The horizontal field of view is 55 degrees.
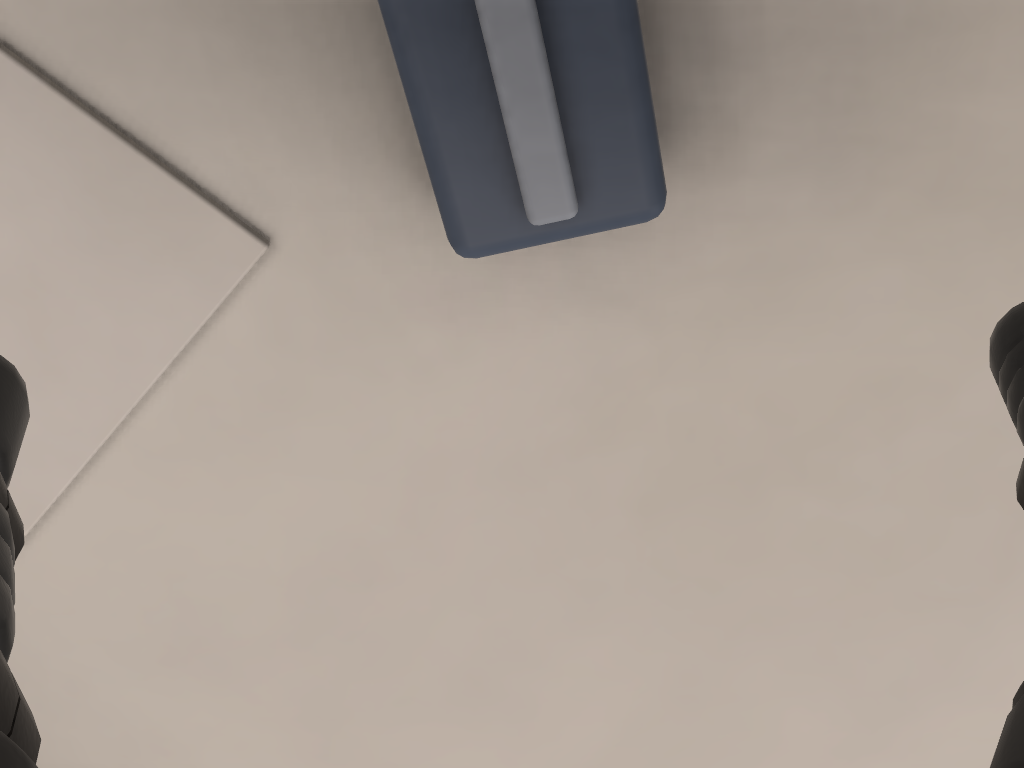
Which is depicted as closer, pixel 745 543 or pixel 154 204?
pixel 154 204

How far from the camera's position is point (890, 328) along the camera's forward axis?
9.19 inches

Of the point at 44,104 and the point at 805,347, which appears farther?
the point at 805,347

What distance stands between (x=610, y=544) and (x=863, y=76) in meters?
0.136

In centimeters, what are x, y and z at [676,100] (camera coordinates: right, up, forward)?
(3.4, 5.9, 20.3)

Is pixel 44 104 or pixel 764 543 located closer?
pixel 44 104

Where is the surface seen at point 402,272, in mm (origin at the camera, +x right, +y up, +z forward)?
(-25, 26, 225)

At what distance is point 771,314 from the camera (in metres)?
0.231

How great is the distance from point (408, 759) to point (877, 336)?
20.3 cm

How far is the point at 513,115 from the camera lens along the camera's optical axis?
0.576 feet

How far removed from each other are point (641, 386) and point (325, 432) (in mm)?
81

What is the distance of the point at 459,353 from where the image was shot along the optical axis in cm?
23.7

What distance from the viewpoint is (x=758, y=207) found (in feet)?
0.710

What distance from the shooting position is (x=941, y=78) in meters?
0.201

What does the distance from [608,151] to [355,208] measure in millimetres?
62

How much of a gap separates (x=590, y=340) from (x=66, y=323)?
0.123m

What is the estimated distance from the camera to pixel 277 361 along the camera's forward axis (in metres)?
0.238

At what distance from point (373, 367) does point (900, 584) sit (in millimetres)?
162

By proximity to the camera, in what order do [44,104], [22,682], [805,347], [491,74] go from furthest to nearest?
[22,682], [805,347], [44,104], [491,74]

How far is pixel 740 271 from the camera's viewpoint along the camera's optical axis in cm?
22.5

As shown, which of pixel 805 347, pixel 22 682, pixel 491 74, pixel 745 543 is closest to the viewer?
pixel 491 74

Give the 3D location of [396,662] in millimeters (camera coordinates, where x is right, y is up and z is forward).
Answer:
(-35, -85, 297)

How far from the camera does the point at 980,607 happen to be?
11.21 inches
